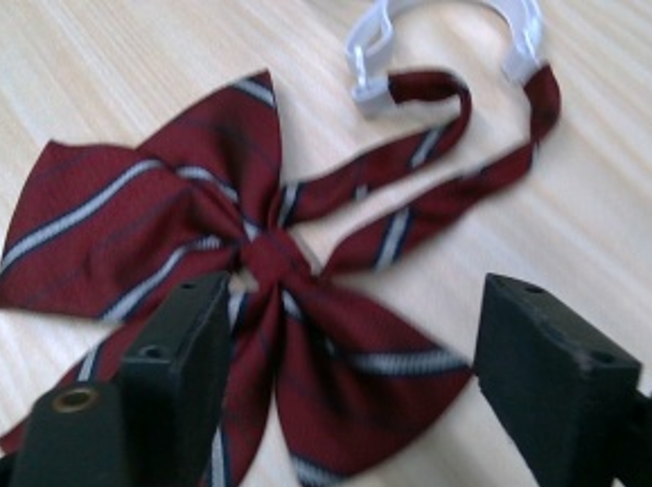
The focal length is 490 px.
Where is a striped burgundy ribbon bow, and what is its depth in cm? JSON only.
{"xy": [152, 215], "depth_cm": 15.1}
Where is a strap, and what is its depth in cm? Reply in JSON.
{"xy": [368, 48], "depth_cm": 17.5}
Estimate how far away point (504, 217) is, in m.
0.156
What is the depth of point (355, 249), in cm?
14.6
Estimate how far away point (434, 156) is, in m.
0.161
